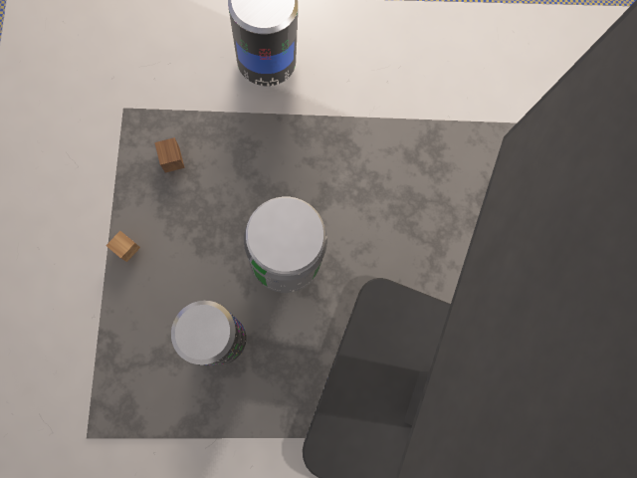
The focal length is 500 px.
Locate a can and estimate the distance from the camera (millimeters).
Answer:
[207,334], 411 millimeters

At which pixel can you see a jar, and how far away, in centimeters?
[285, 244], 45.8 centimeters

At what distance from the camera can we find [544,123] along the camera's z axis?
0.416 meters

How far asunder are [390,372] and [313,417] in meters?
0.095

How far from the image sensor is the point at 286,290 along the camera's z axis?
1.751ft

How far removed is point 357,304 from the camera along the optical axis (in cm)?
55.0

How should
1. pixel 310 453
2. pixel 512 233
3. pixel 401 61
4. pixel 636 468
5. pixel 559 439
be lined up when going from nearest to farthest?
pixel 636 468, pixel 559 439, pixel 512 233, pixel 310 453, pixel 401 61

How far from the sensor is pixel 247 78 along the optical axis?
0.612 m

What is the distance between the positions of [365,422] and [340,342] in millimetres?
87

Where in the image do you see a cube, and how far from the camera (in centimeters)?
(122, 246), 53.6 centimeters

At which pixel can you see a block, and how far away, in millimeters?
(169,154), 562 millimeters

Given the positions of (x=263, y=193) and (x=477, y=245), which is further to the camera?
(x=263, y=193)

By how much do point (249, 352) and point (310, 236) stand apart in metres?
0.162

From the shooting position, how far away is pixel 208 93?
613mm

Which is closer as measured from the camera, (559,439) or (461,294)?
(559,439)

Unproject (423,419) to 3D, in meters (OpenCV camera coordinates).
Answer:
(0.091, 0.156, 0.429)

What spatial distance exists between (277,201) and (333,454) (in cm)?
26.6

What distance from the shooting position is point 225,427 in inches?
20.46

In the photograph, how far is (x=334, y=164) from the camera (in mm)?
599

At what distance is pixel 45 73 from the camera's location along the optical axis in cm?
60.4

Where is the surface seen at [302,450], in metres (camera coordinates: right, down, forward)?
(-0.017, 0.222, 0.521)
